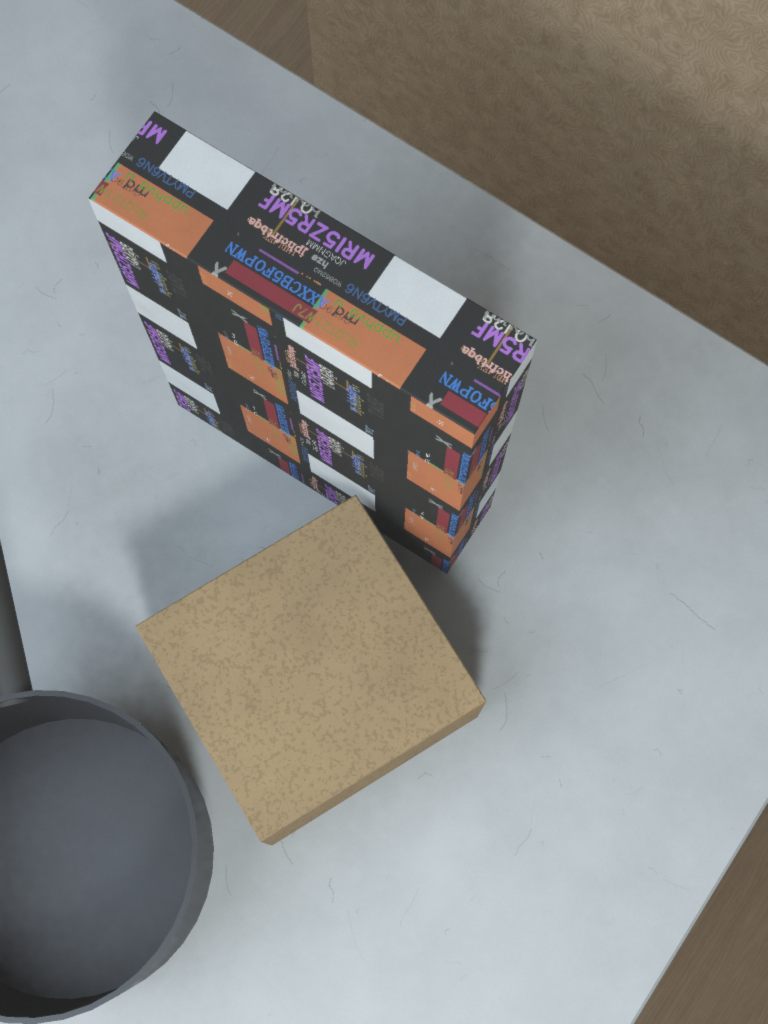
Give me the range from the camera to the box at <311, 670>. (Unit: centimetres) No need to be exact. That's 80 centimetres.
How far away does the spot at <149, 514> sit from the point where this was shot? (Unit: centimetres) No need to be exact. Looks like 91 centimetres.
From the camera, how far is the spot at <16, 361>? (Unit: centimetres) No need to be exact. About 93 centimetres.
